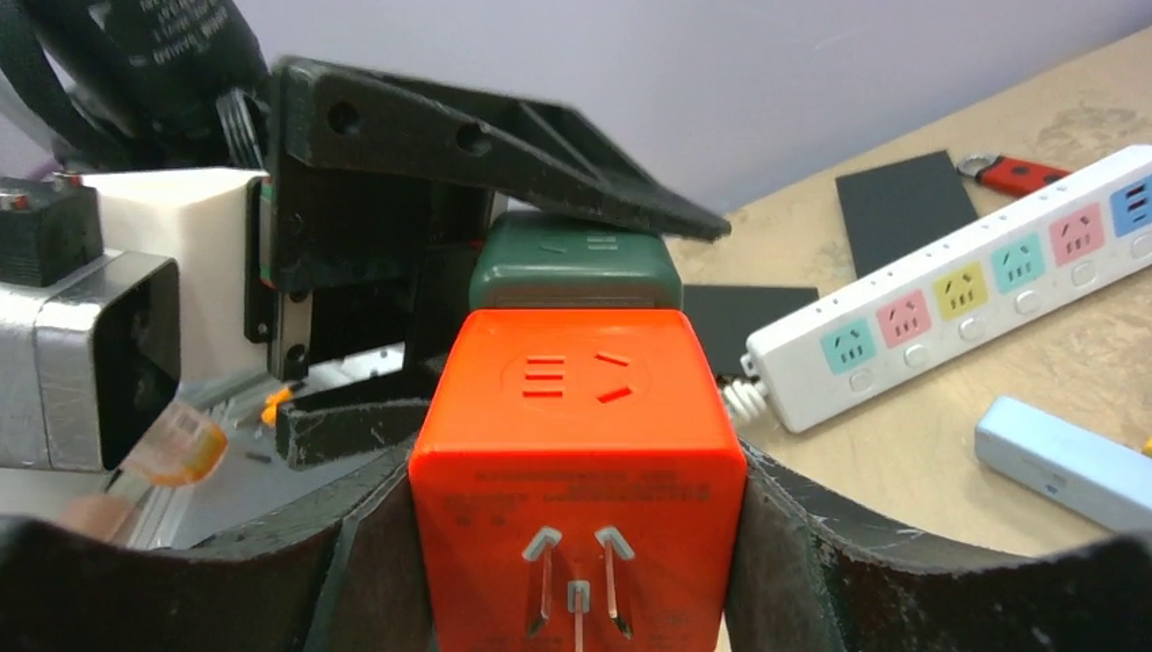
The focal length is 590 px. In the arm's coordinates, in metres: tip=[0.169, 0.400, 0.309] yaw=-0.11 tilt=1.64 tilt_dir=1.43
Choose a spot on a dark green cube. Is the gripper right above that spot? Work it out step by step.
Dark green cube: at (557, 261)
Going straight down, the gripper lands at: (579, 438)
Error right in the picture ≈ 0.007 m, after correcting for the viewing angle (in raw pixels, the point is left of the landing spot)
Error up in the picture ≈ 0.036 m
Picture right, in the arm's axes = (cos(yaw), sin(yaw)) = (cos(-0.11), sin(-0.11)) = (0.994, -0.110)
Picture up, in the arm's axes = (-sin(yaw), cos(yaw)) = (0.110, 0.994)
Move = error right × picture right + error up × picture up = 0.007 × (0.994, -0.110) + 0.036 × (0.110, 0.994) = (0.011, 0.035) m
Goal = tip + move = (0.169, 0.400) + (0.011, 0.035) = (0.180, 0.435) m
Distance to move = √(0.011² + 0.035²) = 0.037 m
Lined up (within 0.02 m)? 0.037 ≥ 0.02, so no
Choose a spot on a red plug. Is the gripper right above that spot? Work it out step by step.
Red plug: at (578, 467)
Going straight down, the gripper lands at: (579, 438)
Error right in the picture ≈ 0.016 m
Error up in the picture ≈ -0.034 m
Picture right, in the arm's axes = (cos(yaw), sin(yaw)) = (cos(-0.11), sin(-0.11)) = (0.994, -0.110)
Picture up, in the arm's axes = (-sin(yaw), cos(yaw)) = (0.110, 0.994)
Move = error right × picture right + error up × picture up = 0.016 × (0.994, -0.110) + (-0.034) × (0.110, 0.994) = (0.012, -0.036) m
Goal = tip + move = (0.169, 0.400) + (0.012, -0.036) = (0.181, 0.364) m
Distance to move = √(0.012² + (-0.036)²) = 0.038 m
Lined up (within 0.02 m)? 0.038 ≥ 0.02, so no
